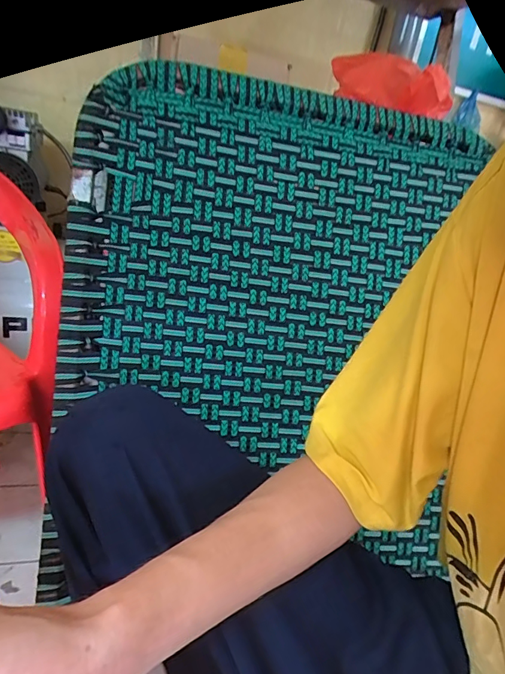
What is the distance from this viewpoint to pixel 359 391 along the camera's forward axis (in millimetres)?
349

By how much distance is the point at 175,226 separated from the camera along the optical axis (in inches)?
22.61

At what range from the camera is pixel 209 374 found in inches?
23.25

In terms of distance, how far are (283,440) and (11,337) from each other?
76.1cm

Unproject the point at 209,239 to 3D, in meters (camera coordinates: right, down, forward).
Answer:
(-0.056, -0.128, 0.583)

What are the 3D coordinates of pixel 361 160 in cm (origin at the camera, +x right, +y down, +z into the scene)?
(15.6, -25.4, 63.7)

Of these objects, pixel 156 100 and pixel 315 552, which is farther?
pixel 156 100

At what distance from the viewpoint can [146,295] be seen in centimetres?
56.6

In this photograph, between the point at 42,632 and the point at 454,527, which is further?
the point at 454,527

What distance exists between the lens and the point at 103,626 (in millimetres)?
185

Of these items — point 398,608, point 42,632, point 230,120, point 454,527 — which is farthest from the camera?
point 230,120

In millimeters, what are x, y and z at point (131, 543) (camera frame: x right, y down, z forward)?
(-86, 147, 317)

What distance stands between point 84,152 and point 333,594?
1.778 feet

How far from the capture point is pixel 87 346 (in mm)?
552

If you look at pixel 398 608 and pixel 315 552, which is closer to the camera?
pixel 315 552

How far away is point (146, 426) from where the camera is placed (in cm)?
33.6

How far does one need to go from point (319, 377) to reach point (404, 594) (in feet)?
0.99

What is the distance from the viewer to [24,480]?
3.341 feet

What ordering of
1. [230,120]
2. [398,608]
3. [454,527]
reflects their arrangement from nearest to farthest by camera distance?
1. [454,527]
2. [398,608]
3. [230,120]

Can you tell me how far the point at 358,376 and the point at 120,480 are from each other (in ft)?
0.64

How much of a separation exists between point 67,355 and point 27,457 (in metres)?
0.70

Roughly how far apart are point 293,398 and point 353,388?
27.0 centimetres

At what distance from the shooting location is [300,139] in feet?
2.01
